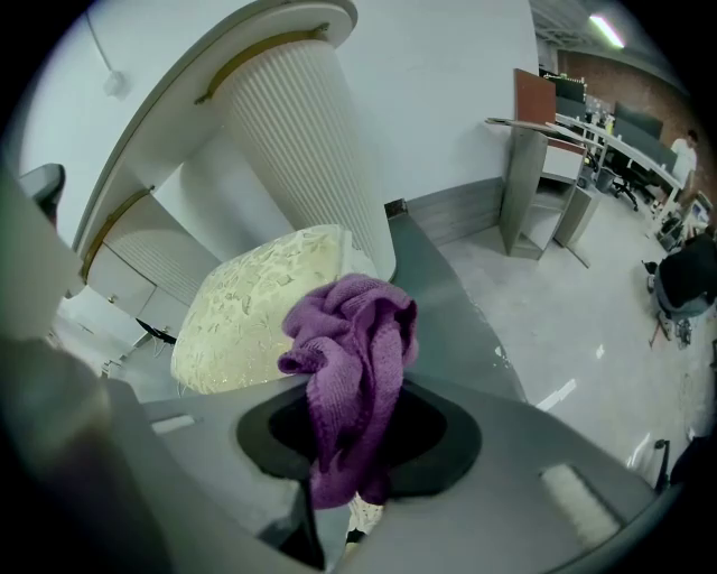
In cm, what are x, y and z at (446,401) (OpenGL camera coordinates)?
(3.9, -5.1, -6.1)

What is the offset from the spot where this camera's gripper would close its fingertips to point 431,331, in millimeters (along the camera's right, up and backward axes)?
(235, -84, -383)

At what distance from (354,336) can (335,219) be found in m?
0.36

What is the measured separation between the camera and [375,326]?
9.7 centimetres

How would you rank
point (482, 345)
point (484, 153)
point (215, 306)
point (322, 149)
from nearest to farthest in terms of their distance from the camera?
point (215, 306) → point (322, 149) → point (482, 345) → point (484, 153)

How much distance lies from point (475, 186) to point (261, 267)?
115.5 cm

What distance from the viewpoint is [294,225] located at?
0.44 m

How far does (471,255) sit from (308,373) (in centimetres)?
110.3

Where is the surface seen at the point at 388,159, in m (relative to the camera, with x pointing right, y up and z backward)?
(0.133, 0.576, -0.648)

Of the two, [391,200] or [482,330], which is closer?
[482,330]

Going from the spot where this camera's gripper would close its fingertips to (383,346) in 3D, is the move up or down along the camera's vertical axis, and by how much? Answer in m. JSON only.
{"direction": "up", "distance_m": 0.020}

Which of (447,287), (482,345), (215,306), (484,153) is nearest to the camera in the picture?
(215,306)

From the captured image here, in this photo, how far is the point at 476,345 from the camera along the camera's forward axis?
42.1 cm

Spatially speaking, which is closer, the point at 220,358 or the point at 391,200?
the point at 220,358

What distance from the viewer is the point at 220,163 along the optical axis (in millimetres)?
479

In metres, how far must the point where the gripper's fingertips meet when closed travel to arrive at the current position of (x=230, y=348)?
0.14

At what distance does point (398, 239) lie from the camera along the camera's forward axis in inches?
29.76

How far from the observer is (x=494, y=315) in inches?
26.74

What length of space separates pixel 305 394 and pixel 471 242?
119.9 cm

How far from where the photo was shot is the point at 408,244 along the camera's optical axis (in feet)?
2.35

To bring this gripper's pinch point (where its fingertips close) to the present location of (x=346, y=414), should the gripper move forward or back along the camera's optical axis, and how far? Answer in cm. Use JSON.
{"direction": "back", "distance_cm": 3.2}

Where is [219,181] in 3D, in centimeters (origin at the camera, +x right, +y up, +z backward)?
(-60.3, 45.9, -53.0)

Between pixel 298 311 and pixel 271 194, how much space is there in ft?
1.29

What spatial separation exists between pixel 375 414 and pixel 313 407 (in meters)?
0.03

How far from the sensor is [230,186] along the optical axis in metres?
0.57

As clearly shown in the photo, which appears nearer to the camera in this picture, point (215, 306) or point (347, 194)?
point (215, 306)

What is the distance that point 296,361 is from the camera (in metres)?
0.09
